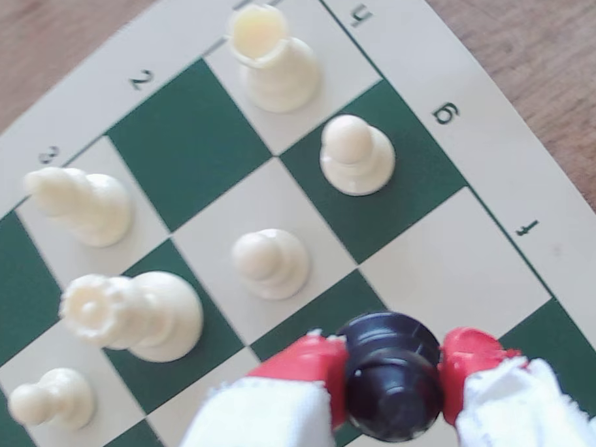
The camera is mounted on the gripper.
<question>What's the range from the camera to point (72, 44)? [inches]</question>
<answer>~9.3 inches</answer>
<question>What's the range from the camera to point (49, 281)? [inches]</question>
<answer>~9.0 inches</answer>
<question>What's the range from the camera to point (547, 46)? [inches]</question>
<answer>~8.4 inches</answer>
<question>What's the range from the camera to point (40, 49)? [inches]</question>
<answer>~9.4 inches</answer>
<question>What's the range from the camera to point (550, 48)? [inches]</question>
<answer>~8.4 inches</answer>
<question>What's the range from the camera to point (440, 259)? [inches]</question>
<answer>~8.4 inches</answer>
